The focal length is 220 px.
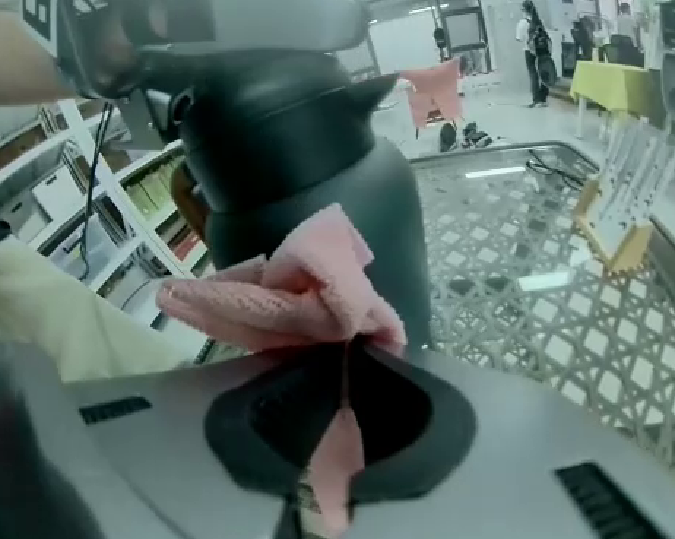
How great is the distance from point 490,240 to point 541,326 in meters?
0.129

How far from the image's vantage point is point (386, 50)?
3.154m

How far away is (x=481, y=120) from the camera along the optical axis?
215.9 centimetres

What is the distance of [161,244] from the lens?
1374 millimetres

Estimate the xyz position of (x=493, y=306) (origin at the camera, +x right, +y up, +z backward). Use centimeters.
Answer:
(16.0, -4.3, -20.1)

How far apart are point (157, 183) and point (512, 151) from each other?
2253 mm

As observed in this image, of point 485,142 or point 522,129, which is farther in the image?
point 522,129

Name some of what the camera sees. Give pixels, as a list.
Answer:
- pink cloth (276, 294)
- dark kettle (313, 168)

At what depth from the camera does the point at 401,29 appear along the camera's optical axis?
274.5 centimetres

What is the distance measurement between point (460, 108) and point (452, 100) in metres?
0.148

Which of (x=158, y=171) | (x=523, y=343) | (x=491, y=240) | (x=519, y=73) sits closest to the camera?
(x=523, y=343)

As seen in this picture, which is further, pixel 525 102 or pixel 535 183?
pixel 525 102

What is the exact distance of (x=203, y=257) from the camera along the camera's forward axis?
6.589 ft

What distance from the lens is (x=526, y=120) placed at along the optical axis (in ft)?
5.772

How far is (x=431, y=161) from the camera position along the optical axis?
42.5cm

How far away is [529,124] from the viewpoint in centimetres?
166.5

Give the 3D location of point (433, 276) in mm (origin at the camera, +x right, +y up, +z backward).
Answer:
(115, -11, -253)

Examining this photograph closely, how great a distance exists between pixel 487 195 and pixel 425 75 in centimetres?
191.9
